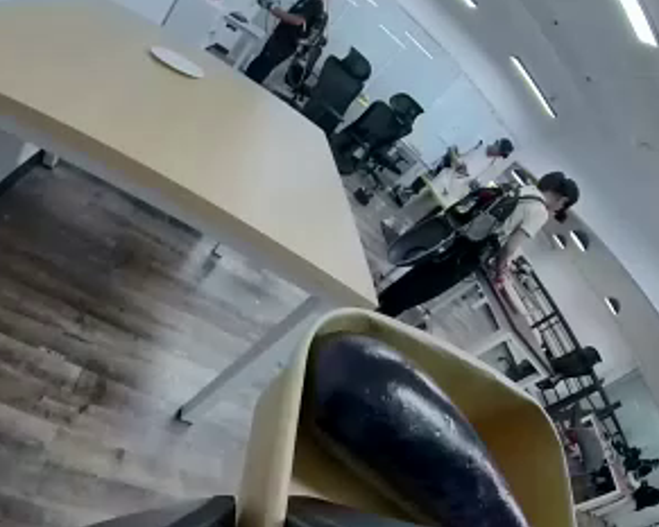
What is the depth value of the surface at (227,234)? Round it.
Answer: Approx. 48 cm.
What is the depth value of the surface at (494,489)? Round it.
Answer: Approx. 12 cm.
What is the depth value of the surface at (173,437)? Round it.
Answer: Approx. 83 cm.
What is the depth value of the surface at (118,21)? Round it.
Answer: Approx. 78 cm.
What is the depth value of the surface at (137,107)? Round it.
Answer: Approx. 49 cm.
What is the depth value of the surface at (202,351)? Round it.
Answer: Approx. 113 cm.
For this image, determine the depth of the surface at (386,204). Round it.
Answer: Approx. 466 cm.
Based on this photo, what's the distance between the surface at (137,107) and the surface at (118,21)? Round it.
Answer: Approx. 59 cm.
